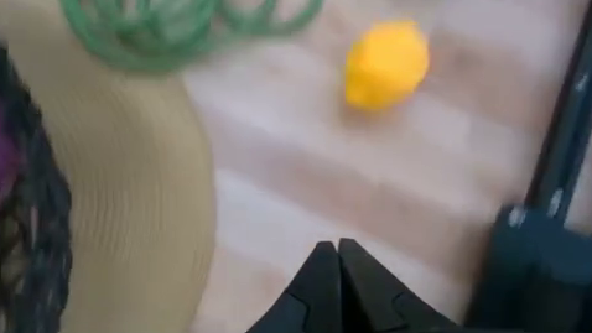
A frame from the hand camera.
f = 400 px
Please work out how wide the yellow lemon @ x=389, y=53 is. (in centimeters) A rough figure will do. 6 centimeters.
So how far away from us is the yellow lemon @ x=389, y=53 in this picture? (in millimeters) 258 millimeters.
